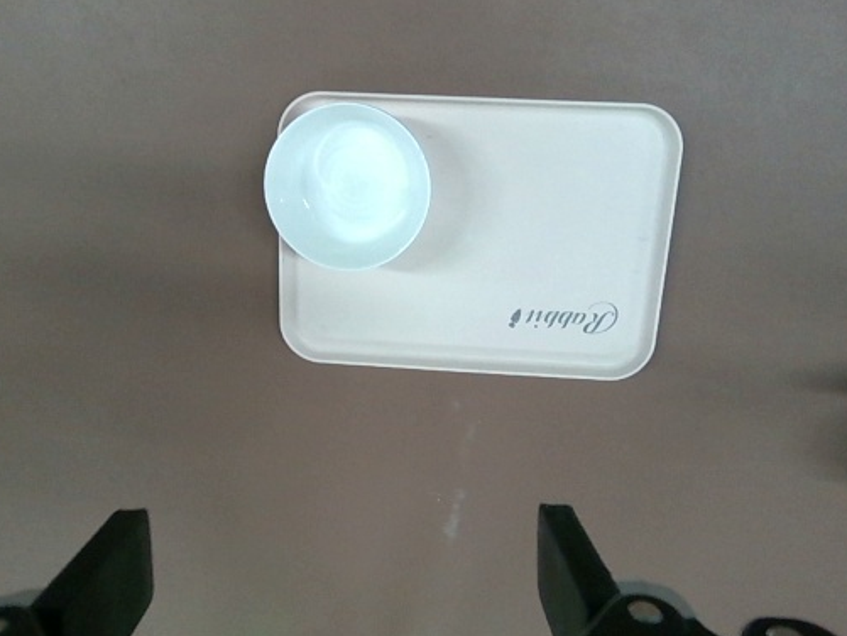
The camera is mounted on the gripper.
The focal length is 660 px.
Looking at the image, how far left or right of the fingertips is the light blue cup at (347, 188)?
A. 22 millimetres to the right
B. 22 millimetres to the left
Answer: B
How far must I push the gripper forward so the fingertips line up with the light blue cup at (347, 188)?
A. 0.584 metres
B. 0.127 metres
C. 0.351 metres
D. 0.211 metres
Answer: C
